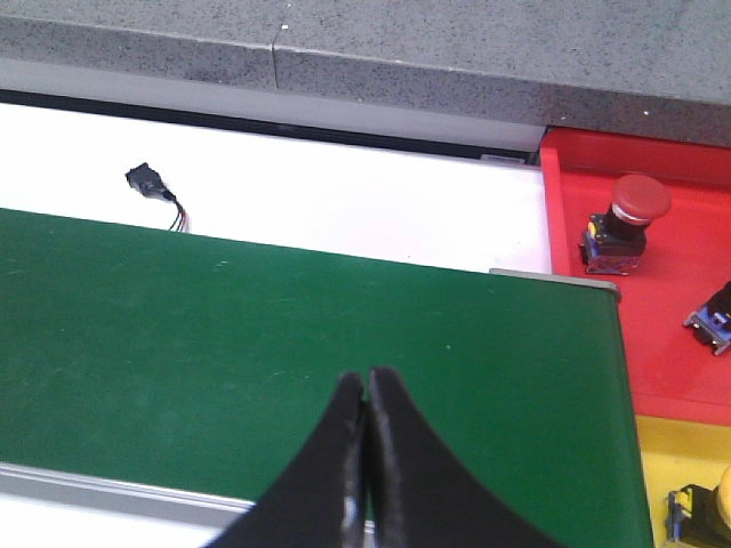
- Is 60 cm more than the distance from the fingertips to the yellow button located at x=714, y=514? Reply YES or NO.
- YES
- How do I reposition the tool tip sideways and up or down so it's aimed at the yellow tray located at x=680, y=457?
- right 18.5 cm; down 15.4 cm
- The gripper must shift which way to line up with the red tray located at x=663, y=285, left or right?
- right
- How far to the left or right of where the gripper is pointing is the upright red button located at x=623, y=223?
- right 17.1 cm
